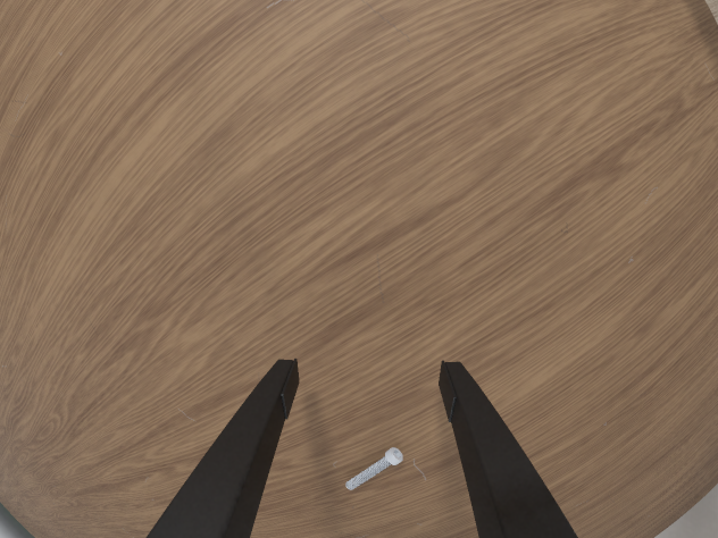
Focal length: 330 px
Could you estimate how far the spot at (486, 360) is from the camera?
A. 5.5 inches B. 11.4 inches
A. 5.5 inches

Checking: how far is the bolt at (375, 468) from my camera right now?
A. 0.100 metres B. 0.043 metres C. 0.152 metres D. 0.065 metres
C. 0.152 metres

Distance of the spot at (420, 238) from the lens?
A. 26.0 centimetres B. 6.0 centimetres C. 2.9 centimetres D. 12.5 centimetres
D. 12.5 centimetres

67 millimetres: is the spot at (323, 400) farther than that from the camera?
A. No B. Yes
B. Yes

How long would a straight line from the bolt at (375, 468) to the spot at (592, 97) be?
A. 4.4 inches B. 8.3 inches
B. 8.3 inches

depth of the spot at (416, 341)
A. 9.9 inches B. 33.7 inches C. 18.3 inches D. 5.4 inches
D. 5.4 inches

